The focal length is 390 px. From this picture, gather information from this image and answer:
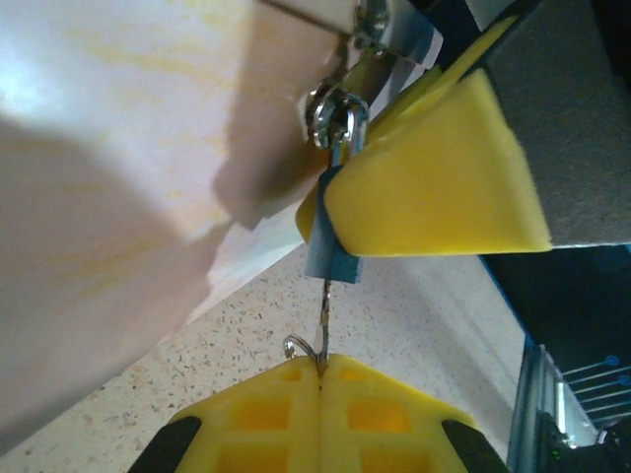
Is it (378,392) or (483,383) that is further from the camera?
(483,383)

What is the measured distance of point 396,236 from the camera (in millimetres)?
76

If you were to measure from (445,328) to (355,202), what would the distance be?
392 millimetres

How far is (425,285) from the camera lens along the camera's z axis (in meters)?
0.444

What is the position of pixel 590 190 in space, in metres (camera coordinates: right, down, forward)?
(0.053, -0.009, 0.074)

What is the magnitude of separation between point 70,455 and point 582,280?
76.6 centimetres

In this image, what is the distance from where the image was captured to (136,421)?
0.506 ft

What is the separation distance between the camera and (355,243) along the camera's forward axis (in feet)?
0.255

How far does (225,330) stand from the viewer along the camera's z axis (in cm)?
20.8

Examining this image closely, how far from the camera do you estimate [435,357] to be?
0.374 metres

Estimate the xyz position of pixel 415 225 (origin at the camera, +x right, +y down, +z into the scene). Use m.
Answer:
(0.019, -0.002, 0.074)

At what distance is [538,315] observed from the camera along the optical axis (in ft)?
2.317

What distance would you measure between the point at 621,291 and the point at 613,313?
1.63 inches

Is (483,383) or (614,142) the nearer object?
(614,142)

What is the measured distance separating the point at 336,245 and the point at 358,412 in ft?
0.106

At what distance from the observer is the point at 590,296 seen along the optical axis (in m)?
0.660

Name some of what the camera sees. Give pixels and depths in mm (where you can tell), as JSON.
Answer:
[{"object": "padlock", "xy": [331, 264], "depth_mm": 80}, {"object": "key", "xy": [323, 309]}]

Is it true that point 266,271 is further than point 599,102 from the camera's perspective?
Yes
